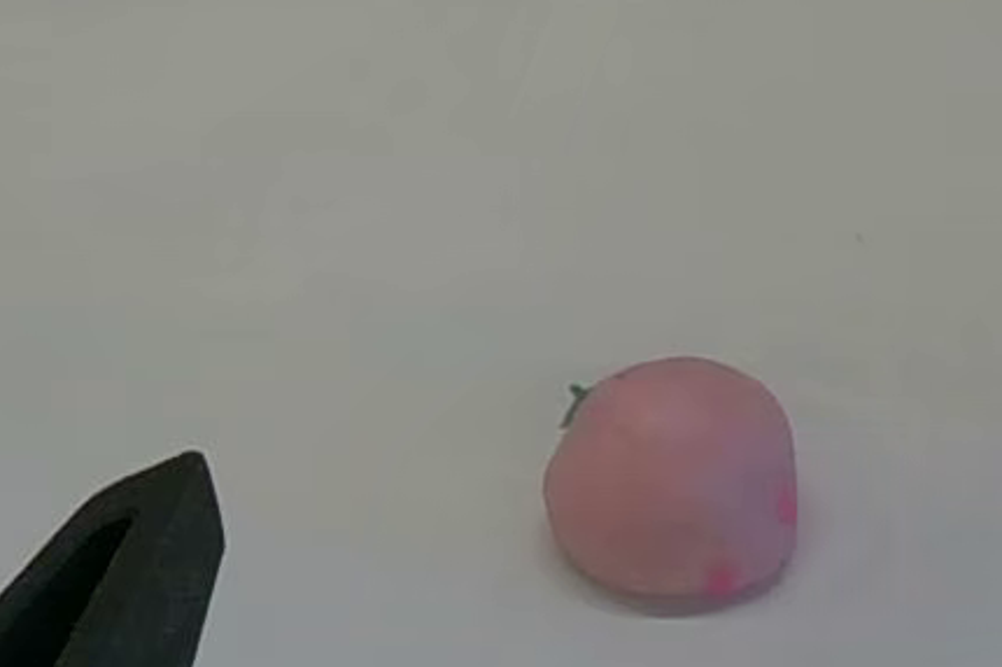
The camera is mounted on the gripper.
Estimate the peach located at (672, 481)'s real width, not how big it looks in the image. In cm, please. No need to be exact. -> 6 cm.
